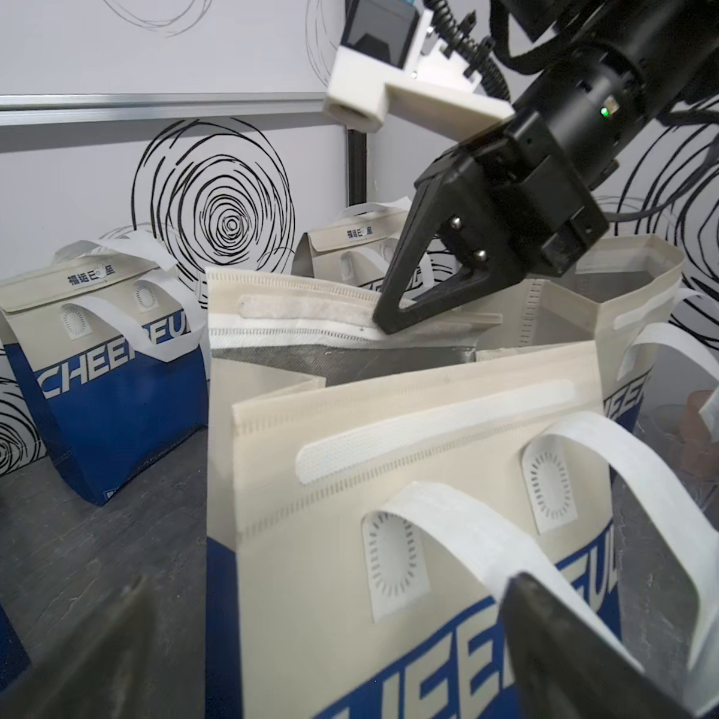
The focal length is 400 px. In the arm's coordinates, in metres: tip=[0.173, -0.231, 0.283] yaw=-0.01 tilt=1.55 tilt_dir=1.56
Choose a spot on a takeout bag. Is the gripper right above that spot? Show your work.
Takeout bag: at (459, 473)
Spot straight below the gripper: (331, 698)
Offset right in the image ≈ 0.047 m
Offset up in the image ≈ 0.050 m
Image right, in the arm's axes = (cos(yaw), sin(yaw)) = (cos(-0.01), sin(-0.01)) = (1.000, -0.010)
Image up, in the arm's axes = (-sin(yaw), cos(yaw)) = (0.010, 1.000)
Move = offset right · image right + offset up · image up = 0.047 · (1.000, -0.010) + 0.050 · (0.010, 1.000) = (0.048, 0.050) m
Target = tip + move = (0.173, -0.231) + (0.048, 0.050) = (0.221, -0.181) m
Length of the move = √(0.048² + 0.050²) = 0.069 m
Lined up (within 0.02 m)? 0.069 ≥ 0.02, so no
